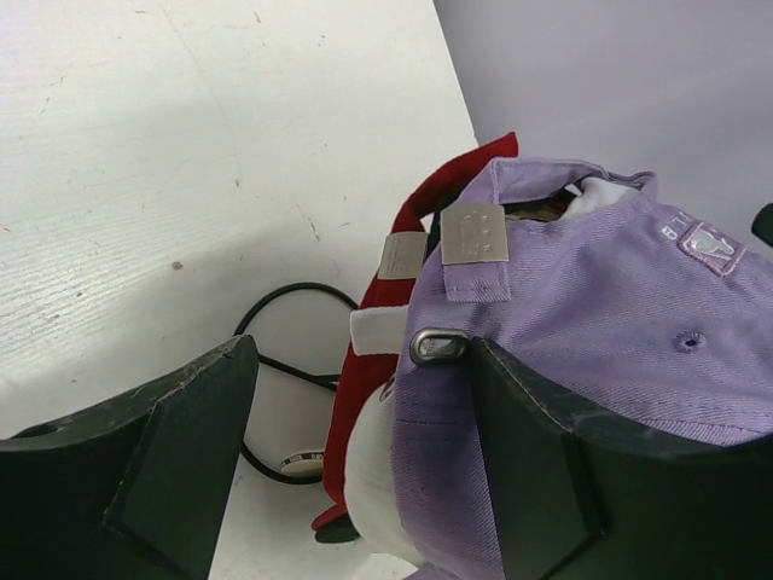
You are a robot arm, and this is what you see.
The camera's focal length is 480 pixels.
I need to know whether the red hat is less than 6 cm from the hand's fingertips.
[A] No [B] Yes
[B] Yes

